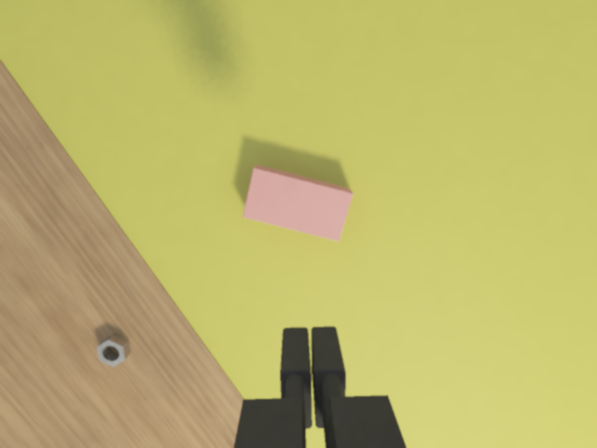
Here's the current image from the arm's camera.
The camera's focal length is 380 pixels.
1. Which one is more distant from the lens: the block at pixel (297, 203) or the nut at pixel (109, 354)?
the nut
2. In this image, is the spot at pixel (449, 189) over 20 cm away from the camera?
yes
3. the depth at the spot at pixel (40, 79)? In centimetres, please.
24.3 cm
4. Camera-to-spot at pixel (131, 347) range? In centimetres, please.
28.8 cm
